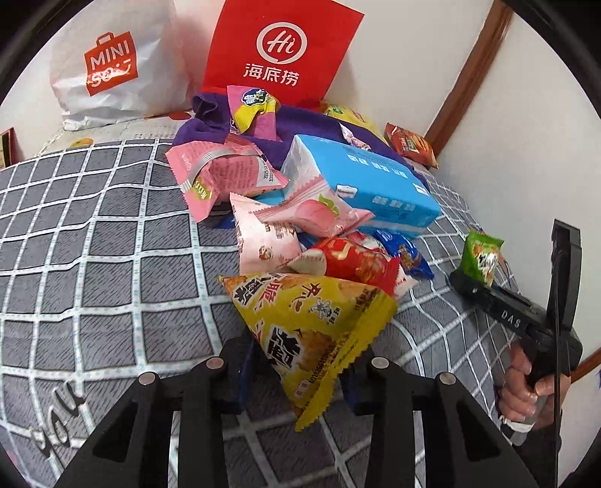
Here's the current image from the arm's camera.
- the spot at pixel (133, 183) vs the spot at pixel (342, 406) nearer: spot at pixel (342, 406)
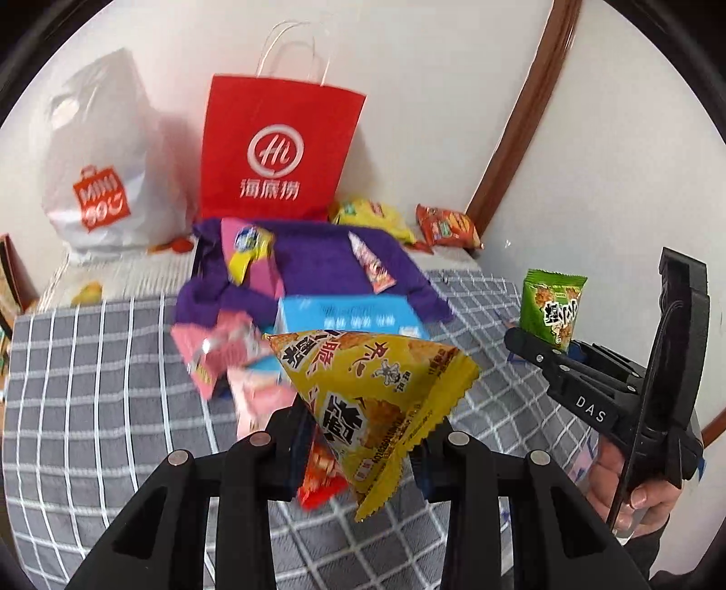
- the spot at pixel (315, 411) vs the spot at pixel (195, 117) nearer: spot at pixel (315, 411)
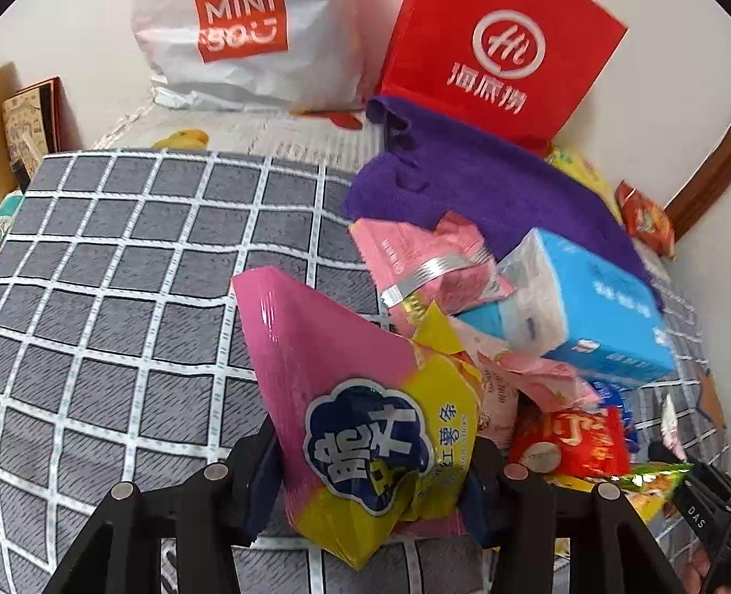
- the spot at pixel (199, 190) vs the spot at pixel (336, 332) nearer: spot at pixel (336, 332)
